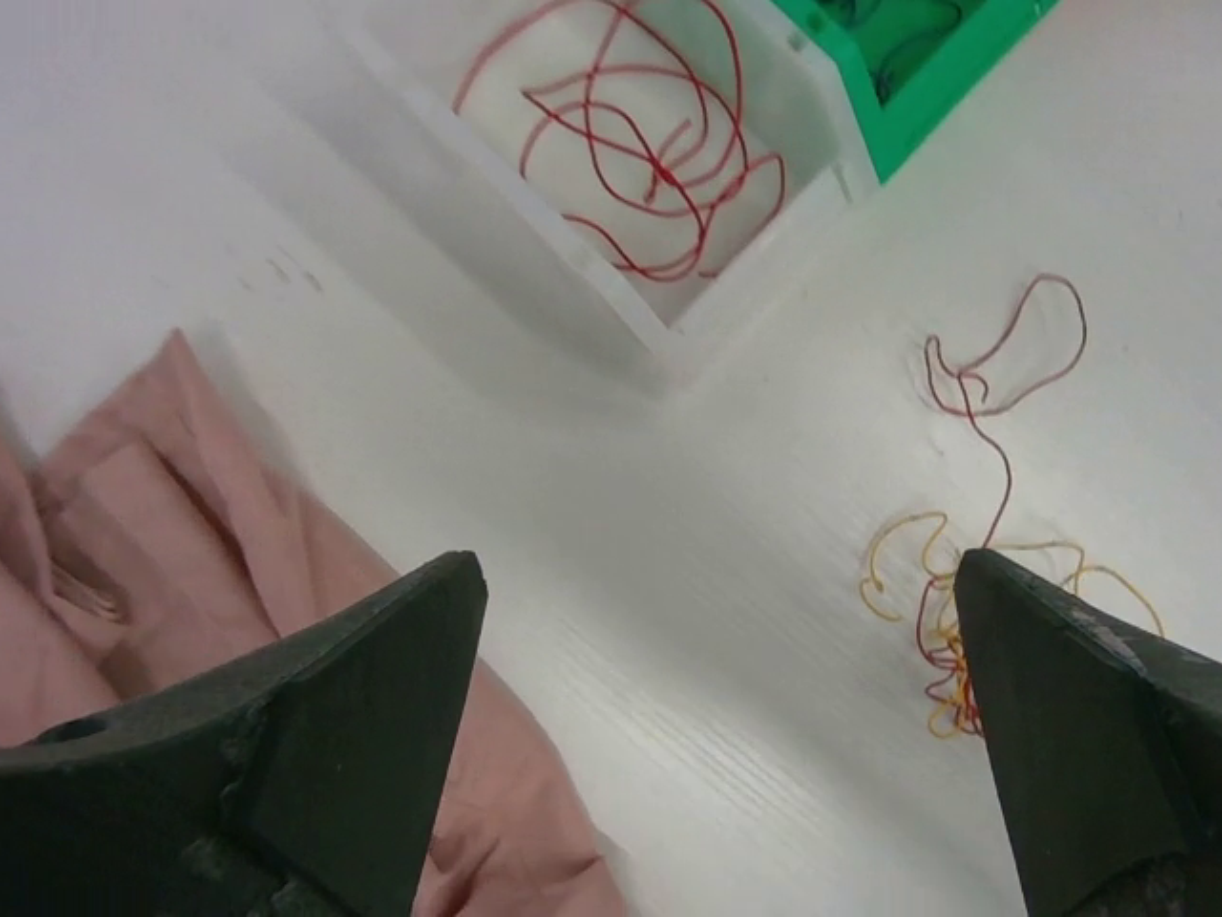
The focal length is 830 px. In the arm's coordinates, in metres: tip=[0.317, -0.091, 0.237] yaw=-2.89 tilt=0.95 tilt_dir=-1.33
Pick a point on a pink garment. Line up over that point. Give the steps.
Pink garment: pixel (111, 572)
Going straight down, the gripper lands at: (713, 534)
Offset right in the image ≈ -0.246 m
Offset up in the image ≈ -0.014 m
Image right, in the arm's axes = (cos(yaw), sin(yaw)) = (cos(-2.89), sin(-2.89)) = (-0.969, -0.249)
Image up, in the arm's axes = (-sin(yaw), cos(yaw)) = (0.249, -0.969)
Move = offset right · image right + offset up · image up = -0.246 · (-0.969, -0.249) + (-0.014) · (0.249, -0.969) = (0.235, 0.075) m
Goal = tip + move = (0.317, -0.091) + (0.235, 0.075) = (0.552, -0.016) m
Distance to move = √(0.235² + 0.075²) = 0.247 m
Lined up before moving (within 0.02 m)? 0.247 ≥ 0.02, so no
